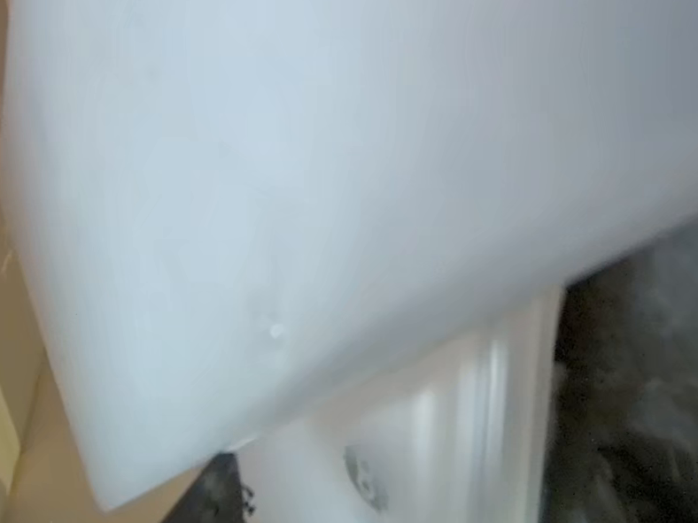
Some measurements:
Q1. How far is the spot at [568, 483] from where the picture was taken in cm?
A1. 10.3 cm

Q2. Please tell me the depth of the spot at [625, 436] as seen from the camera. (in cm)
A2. 8.7 cm

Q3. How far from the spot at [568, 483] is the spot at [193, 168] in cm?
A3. 7.6 cm

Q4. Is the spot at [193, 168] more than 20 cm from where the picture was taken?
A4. no

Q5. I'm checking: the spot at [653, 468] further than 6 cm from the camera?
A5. yes

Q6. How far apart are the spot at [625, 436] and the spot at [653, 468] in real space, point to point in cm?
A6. 0.5 cm

